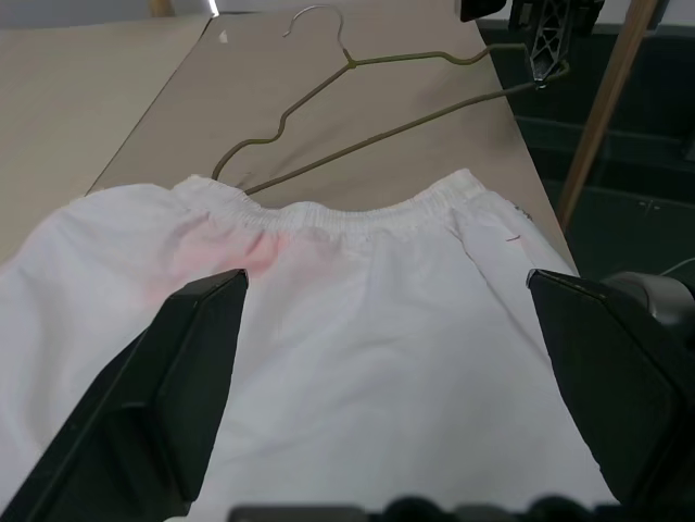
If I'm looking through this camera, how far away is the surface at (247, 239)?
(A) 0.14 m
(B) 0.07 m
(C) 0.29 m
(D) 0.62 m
(C) 0.29 m
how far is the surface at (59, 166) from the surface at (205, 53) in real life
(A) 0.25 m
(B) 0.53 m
(A) 0.25 m
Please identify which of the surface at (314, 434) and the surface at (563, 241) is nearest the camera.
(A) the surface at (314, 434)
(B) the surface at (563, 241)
(A) the surface at (314, 434)
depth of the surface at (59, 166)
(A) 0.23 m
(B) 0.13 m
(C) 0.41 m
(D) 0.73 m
(C) 0.41 m
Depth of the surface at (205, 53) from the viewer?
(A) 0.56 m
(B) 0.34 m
(A) 0.56 m
